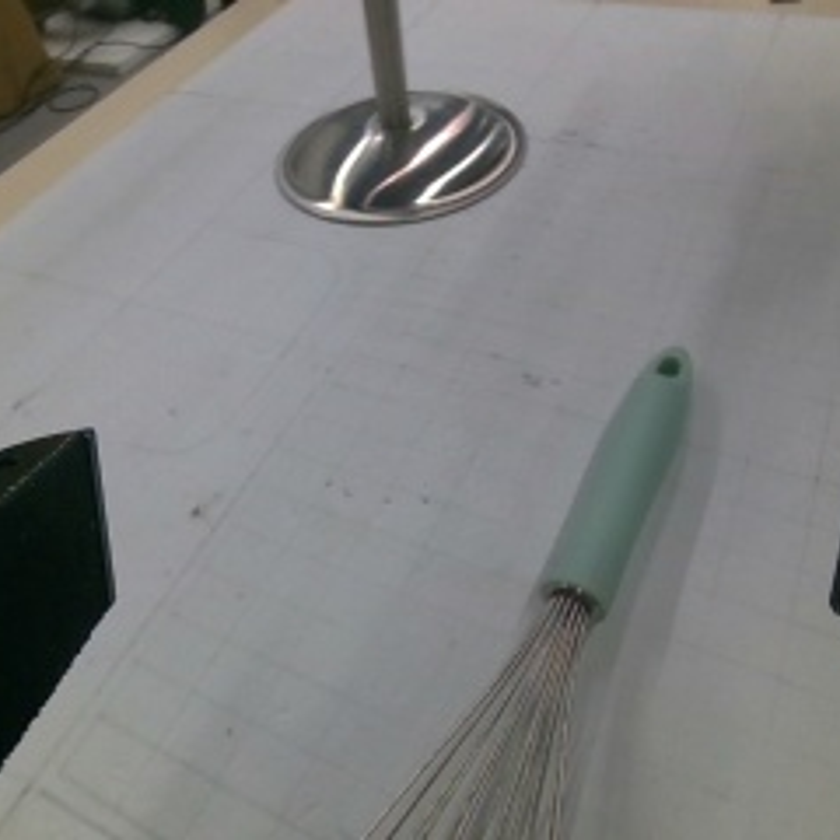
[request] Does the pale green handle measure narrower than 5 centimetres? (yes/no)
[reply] Yes
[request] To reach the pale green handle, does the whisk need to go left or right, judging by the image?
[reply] Right
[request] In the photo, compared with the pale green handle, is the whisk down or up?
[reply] Down
